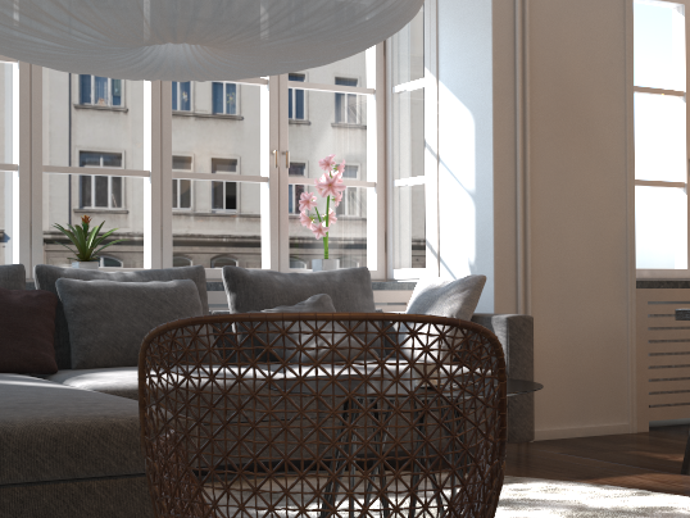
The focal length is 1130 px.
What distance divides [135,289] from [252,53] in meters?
1.90

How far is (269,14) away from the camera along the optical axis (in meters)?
2.95

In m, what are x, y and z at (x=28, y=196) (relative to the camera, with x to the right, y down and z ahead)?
(-1.54, -0.30, 5.43)

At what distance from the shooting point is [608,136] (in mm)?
6141

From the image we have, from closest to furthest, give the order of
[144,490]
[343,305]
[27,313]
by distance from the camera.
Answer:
1. [144,490]
2. [27,313]
3. [343,305]

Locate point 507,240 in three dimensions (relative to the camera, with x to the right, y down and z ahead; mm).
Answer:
(806, -92, 5763)

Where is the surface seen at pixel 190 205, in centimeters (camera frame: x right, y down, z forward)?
(-755, -260, 5502)

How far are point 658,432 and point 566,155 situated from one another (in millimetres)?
1561

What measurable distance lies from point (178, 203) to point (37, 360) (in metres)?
51.1

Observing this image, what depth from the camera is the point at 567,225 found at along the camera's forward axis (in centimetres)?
598

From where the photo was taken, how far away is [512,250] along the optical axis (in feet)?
19.0

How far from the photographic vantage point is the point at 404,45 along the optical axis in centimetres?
3298

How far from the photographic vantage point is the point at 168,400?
6.69 feet

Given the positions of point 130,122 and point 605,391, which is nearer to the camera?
point 605,391

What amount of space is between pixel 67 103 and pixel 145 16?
5414 centimetres

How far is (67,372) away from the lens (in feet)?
14.9

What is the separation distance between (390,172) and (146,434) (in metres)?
4.51

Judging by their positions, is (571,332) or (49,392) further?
(571,332)

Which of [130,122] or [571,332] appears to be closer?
[571,332]

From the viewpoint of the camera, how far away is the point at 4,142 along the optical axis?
2232 inches

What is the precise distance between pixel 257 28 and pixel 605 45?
354 cm

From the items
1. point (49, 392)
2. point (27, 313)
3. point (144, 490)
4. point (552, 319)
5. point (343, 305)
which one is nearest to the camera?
point (144, 490)

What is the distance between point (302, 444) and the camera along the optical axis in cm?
198
